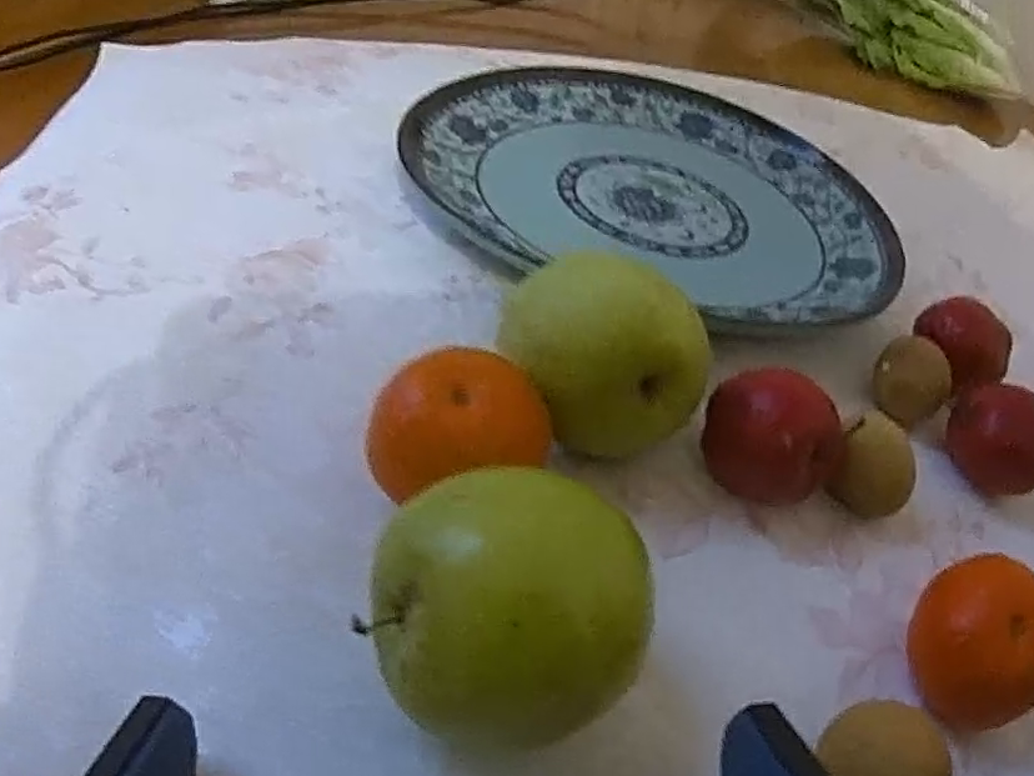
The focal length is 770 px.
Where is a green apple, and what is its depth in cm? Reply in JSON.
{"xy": [613, 344], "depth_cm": 15.0}
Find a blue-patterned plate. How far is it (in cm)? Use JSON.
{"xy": [545, 164], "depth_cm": 25.2}
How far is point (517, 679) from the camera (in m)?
0.106
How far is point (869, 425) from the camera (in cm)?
16.2
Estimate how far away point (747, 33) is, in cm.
45.6
